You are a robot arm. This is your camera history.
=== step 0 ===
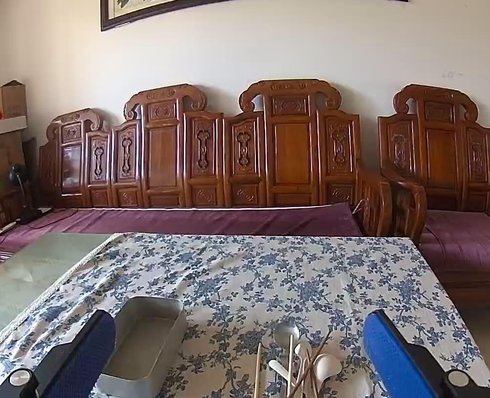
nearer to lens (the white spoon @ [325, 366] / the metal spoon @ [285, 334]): the white spoon
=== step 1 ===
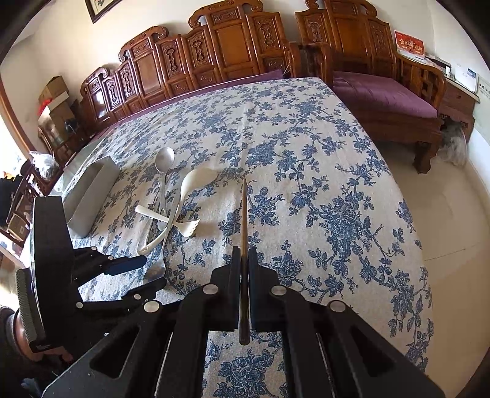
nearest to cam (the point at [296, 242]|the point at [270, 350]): the point at [270, 350]
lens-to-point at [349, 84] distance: 0.63 meters
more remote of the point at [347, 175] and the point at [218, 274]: the point at [347, 175]
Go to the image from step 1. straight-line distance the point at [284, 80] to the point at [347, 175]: 0.50 meters
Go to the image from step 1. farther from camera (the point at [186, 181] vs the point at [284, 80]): the point at [284, 80]
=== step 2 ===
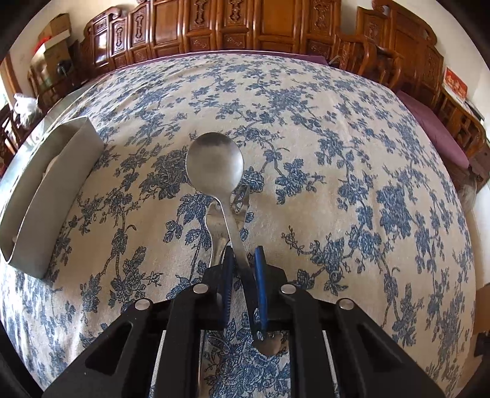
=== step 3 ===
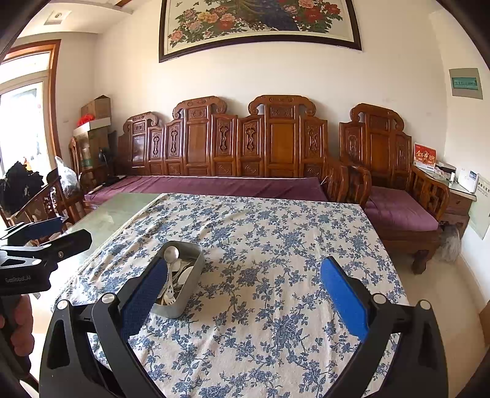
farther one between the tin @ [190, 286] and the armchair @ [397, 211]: the armchair
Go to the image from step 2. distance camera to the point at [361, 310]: 0.06 meters
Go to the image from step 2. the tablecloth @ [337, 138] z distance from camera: 0.20 meters
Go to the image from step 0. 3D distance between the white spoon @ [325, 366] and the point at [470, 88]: 1.70 meters
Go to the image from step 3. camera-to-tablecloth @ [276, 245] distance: 0.56 meters
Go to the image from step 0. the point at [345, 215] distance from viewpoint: 1.32 meters
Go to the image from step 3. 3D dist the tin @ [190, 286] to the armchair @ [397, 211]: 1.11 meters
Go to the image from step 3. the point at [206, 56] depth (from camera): 1.23 meters
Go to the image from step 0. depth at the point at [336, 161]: 1.47 meters
